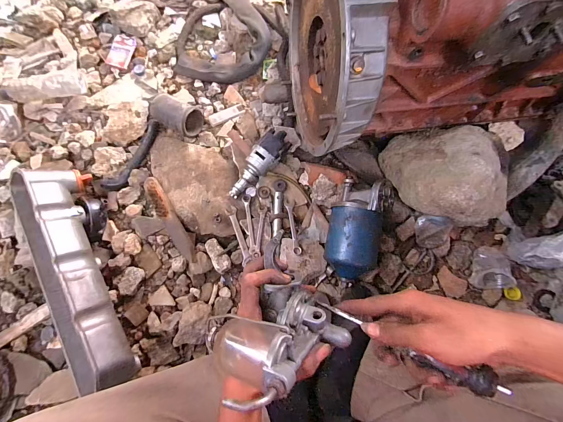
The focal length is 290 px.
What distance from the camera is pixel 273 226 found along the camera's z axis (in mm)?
675

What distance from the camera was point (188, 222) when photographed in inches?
26.93

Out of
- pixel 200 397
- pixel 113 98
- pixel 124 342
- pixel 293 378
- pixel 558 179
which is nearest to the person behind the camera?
pixel 293 378

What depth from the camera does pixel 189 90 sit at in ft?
2.629

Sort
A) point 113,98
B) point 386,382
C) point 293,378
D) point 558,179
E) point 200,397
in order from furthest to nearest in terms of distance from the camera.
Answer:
point 113,98, point 558,179, point 386,382, point 200,397, point 293,378

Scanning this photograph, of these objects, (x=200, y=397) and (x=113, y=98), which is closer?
(x=200, y=397)

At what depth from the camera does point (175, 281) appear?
2.128 ft

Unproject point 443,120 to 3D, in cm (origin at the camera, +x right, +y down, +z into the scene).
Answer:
(33.1, -18.6, 58.4)

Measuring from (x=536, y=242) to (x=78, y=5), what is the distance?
4.544ft

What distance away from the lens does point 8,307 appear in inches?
23.92

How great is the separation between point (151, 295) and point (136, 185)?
26.7cm

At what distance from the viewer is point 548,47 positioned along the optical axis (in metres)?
0.363

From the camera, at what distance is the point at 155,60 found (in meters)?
0.826

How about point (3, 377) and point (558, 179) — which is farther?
point (558, 179)

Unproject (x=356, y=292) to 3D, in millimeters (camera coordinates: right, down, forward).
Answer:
(162, 178, 625)

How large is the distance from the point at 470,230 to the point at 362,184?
289 millimetres

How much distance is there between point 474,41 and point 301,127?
1.229 feet

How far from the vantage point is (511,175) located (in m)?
0.631

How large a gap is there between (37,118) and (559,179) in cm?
127.0

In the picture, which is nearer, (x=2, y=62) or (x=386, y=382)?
(x=386, y=382)

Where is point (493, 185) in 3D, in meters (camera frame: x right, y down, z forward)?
(0.370, -0.045, 0.501)

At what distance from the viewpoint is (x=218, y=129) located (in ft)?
2.514

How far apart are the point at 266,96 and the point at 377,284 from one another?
0.569m
